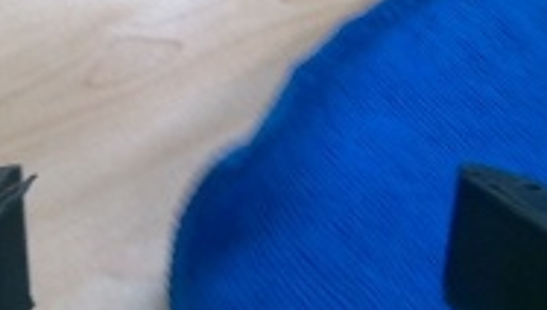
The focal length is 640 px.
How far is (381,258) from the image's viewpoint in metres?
0.158

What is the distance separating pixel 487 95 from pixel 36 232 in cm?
13.2

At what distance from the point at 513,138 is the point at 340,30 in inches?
2.24

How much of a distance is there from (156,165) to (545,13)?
0.138 m

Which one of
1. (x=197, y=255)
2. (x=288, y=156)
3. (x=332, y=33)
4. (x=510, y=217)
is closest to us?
(x=510, y=217)

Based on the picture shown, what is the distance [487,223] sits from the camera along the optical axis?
0.319 ft

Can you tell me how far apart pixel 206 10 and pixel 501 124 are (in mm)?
91

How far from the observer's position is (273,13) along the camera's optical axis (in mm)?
201

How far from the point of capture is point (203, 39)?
0.620 ft

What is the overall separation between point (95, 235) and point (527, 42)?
0.477 ft

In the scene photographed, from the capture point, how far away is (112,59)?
17.8cm

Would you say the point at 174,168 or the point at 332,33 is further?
the point at 332,33

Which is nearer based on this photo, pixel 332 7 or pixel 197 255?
pixel 197 255

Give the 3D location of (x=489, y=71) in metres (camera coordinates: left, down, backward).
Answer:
(-0.062, -0.024, -0.200)

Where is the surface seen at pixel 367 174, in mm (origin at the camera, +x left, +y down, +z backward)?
(-23, 5, -170)

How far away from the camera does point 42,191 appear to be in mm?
150

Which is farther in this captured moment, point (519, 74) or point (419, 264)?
point (519, 74)

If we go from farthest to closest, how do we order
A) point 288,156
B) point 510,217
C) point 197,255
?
point 288,156, point 197,255, point 510,217

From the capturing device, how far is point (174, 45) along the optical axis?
18.5 centimetres

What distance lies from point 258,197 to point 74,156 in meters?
0.048

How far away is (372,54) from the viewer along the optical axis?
19.3 cm

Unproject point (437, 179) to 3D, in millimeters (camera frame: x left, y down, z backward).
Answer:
(-41, 7, -174)

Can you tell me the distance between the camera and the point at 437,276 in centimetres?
15.8
